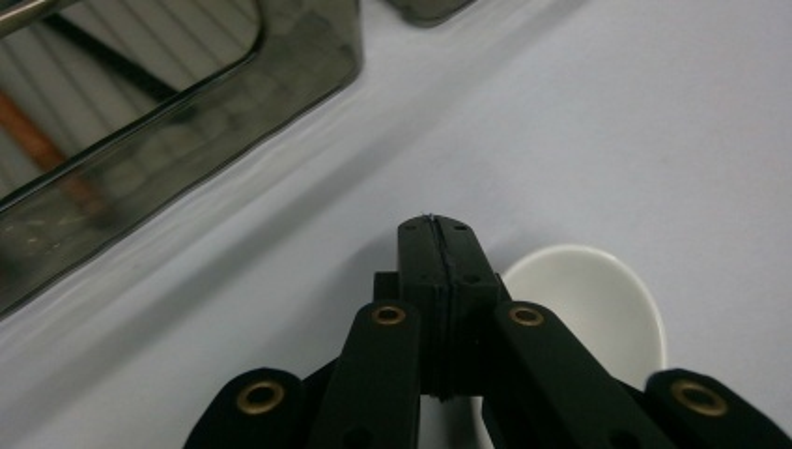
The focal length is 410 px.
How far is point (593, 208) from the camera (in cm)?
12.2
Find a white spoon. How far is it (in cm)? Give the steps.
Position in the image: (600, 302)
Edges: (533, 253), (665, 356)
Span in pixels = sqrt((665 - 533)**2 + (356 - 253)**2) = 167 px
Actual span ~ 3.7 cm
Depth = focal length * actual span / span in pixels = 410 * 3.7 / 167 = 9.1 cm
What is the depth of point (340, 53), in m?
0.127
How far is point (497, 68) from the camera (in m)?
0.143
